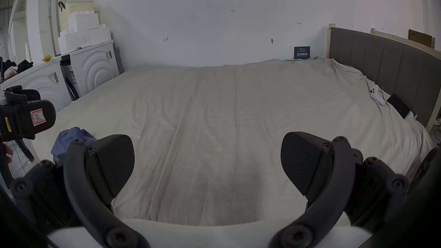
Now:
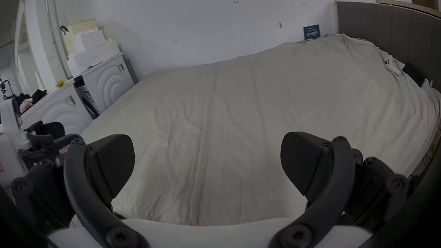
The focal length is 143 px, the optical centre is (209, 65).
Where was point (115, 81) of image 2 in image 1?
[101, 67]
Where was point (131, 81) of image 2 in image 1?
[117, 70]
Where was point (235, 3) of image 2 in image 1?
[232, 12]
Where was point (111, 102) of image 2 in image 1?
[93, 87]
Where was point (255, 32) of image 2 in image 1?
[246, 44]
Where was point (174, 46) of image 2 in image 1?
[164, 44]
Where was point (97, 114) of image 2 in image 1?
[77, 96]
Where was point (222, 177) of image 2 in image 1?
[188, 177]
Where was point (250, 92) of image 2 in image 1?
[230, 99]
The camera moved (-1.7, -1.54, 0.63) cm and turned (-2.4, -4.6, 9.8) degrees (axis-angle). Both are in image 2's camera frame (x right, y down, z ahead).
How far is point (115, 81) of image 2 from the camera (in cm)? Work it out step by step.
Same point in image 1: (101, 67)
Lens distortion: too large to triangulate
Depth ≈ 118.8 cm
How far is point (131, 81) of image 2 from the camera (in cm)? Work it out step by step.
Same point in image 1: (117, 70)
Lens distortion: too large to triangulate
Depth ≈ 141.2 cm
